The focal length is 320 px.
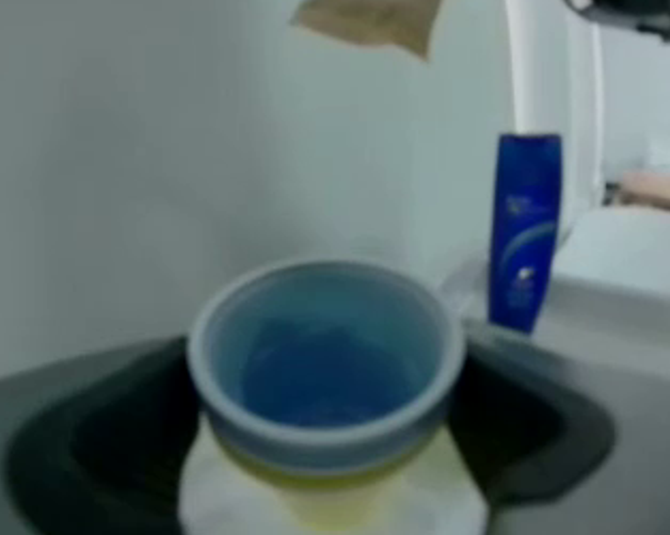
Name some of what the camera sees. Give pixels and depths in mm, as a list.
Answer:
- blue shampoo bottle (528,235): 233 mm

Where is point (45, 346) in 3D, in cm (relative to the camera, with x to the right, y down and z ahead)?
(-22.4, 7.7, 20.8)

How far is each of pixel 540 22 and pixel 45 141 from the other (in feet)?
3.971

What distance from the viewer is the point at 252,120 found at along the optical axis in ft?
0.897

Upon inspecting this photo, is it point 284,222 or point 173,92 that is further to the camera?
point 284,222

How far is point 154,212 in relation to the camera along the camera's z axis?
0.785 ft

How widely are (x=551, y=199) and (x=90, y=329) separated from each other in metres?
0.376

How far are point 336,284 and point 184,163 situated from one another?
20.3 centimetres

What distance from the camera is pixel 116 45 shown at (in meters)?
0.172

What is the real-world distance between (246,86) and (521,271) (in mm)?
292

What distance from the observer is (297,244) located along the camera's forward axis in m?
0.355

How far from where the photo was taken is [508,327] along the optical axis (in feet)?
0.893

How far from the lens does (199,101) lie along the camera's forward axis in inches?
9.20

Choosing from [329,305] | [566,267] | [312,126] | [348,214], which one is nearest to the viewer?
[329,305]

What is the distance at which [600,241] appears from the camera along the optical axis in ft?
2.978

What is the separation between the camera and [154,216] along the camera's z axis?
0.240 meters

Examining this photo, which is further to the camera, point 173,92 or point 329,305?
point 173,92

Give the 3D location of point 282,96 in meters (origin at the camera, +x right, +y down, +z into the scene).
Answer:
(-0.053, -0.170, 0.288)
